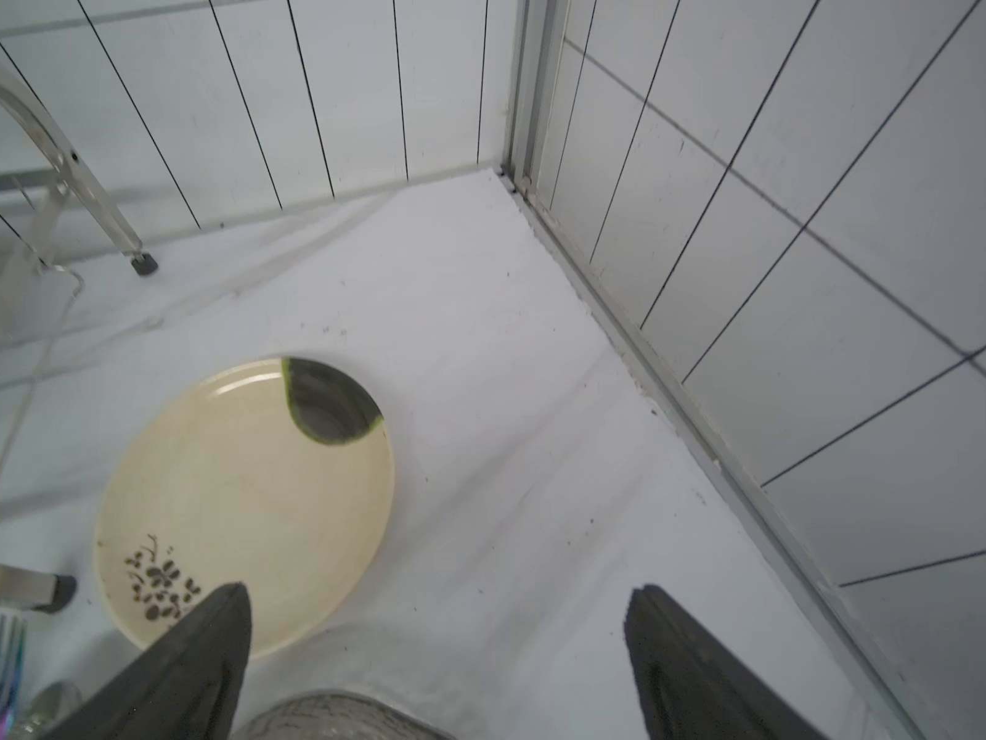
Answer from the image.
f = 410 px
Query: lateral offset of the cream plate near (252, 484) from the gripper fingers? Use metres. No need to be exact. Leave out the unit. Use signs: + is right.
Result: -0.13
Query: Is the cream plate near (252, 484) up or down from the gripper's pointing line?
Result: down
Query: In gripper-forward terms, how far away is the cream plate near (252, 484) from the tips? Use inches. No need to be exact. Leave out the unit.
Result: 6
